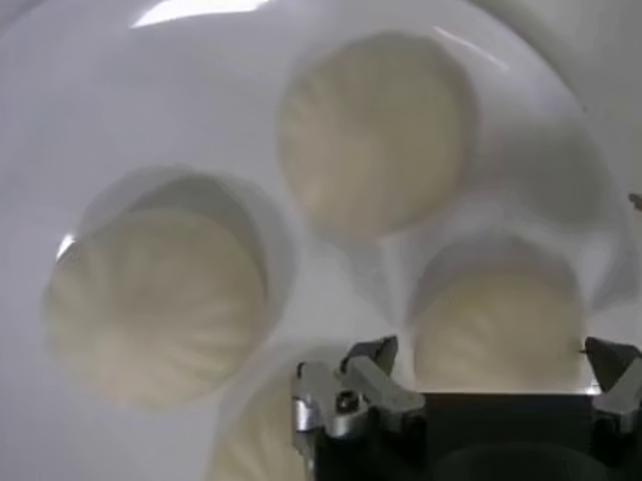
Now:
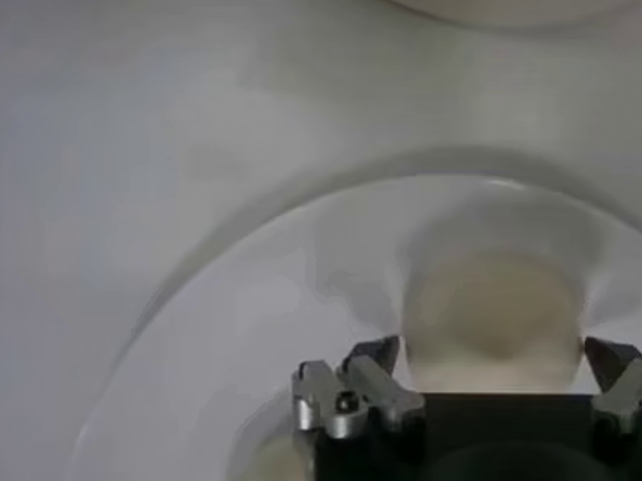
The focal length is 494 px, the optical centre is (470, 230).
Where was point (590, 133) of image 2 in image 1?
out of view
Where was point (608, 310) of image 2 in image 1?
[500, 142]
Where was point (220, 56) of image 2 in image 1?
out of view
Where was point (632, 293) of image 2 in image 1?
[527, 128]
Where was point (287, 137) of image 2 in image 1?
out of view
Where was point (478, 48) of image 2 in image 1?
out of view
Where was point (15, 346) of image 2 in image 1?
out of view
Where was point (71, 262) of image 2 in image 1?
out of view
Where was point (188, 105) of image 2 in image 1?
out of view
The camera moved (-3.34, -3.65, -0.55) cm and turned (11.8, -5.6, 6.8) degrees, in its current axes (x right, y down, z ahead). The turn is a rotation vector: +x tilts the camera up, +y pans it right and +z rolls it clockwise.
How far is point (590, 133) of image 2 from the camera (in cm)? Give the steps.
Match in image 1: out of view, so can't triangulate
Depth ≈ 26.8 cm
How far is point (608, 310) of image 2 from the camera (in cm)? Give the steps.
Match in image 1: (500, 142)
Lens distortion: small
Without the rotation = (500, 142) rotated by (-11.8, 5.6, -6.8) degrees = (543, 238)
Disparity in y = 238 − 310 = -72 px
Pixels from centre = 238 − 230 = 8 px
Depth = (focal length × move down − pixels from centre × move ahead) / disparity = (494 × (-3.65) − 8 × (-0.55)) / (-72) = (-1803.1 − (-4.4)) / (-72) = -1798.7 / (-72) = 25.0 cm
